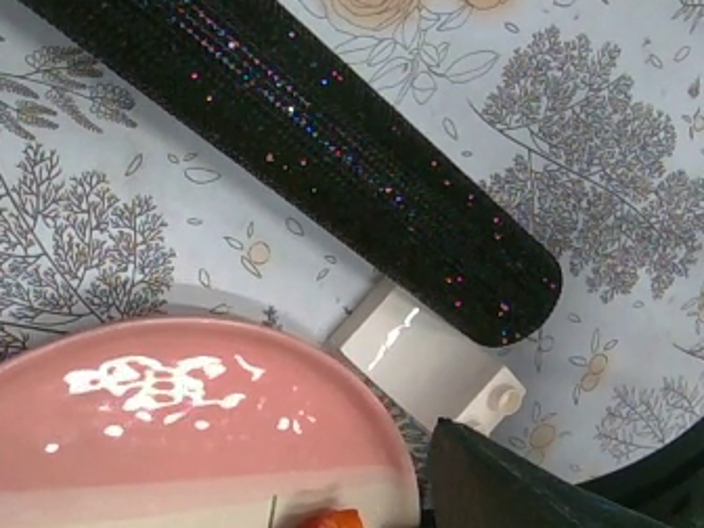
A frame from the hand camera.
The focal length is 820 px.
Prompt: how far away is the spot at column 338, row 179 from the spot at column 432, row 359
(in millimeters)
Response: 82

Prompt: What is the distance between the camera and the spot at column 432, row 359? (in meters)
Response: 0.281

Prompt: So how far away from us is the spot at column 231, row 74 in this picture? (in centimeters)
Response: 20.3

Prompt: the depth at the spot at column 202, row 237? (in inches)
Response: 9.8

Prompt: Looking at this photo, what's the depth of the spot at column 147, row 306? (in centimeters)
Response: 24.5

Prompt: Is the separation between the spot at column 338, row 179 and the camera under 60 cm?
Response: Yes

